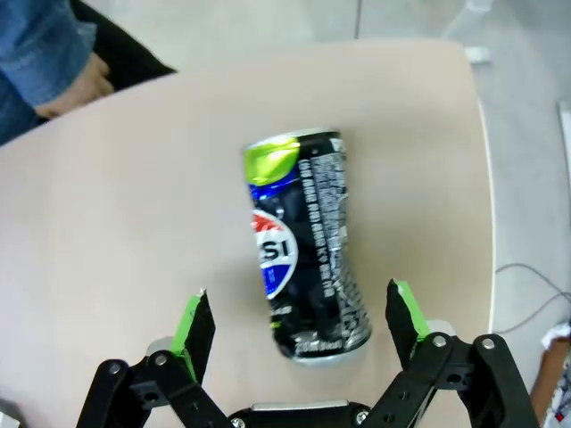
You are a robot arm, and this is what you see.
Estimate the distance from the camera to the table near column 135, row 250. Round it.
~20 centimetres
Estimate the distance from the camera to the spot at pixel column 190, row 18. Round it.
~106 centimetres
Estimate the distance from the camera to the spot at pixel column 283, row 237. Round it.
~15 centimetres
